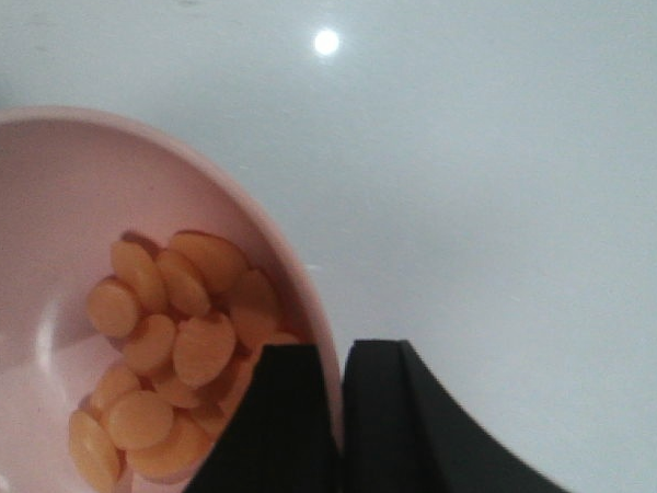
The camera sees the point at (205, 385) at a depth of eighteen centimetres.
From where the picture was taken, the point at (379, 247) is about twenty-seven centimetres away.
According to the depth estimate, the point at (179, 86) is thirty-one centimetres from the camera.
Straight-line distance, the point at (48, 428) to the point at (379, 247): sixteen centimetres.
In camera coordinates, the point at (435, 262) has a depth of twenty-seven centimetres.
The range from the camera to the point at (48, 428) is seventeen centimetres.
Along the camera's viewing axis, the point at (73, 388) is eighteen centimetres out.
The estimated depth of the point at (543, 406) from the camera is twenty-five centimetres.
